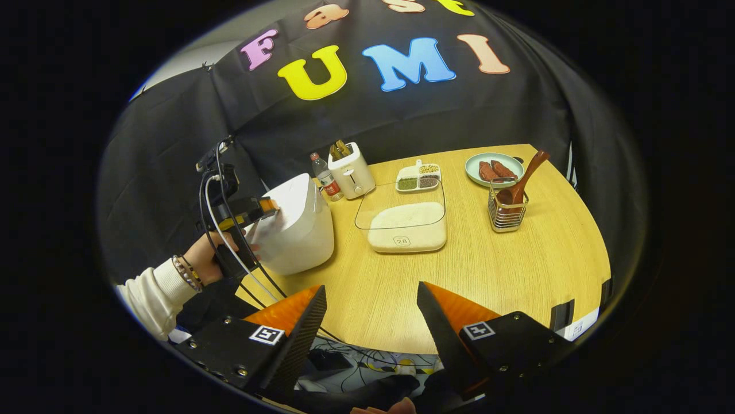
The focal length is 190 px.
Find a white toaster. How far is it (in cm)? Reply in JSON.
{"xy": [348, 168], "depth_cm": 56.2}
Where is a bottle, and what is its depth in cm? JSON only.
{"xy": [322, 174], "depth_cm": 60.8}
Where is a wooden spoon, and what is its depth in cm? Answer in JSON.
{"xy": [509, 194], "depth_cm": 28.8}
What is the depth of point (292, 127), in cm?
77.4
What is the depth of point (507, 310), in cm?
20.2
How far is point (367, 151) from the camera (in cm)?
83.6
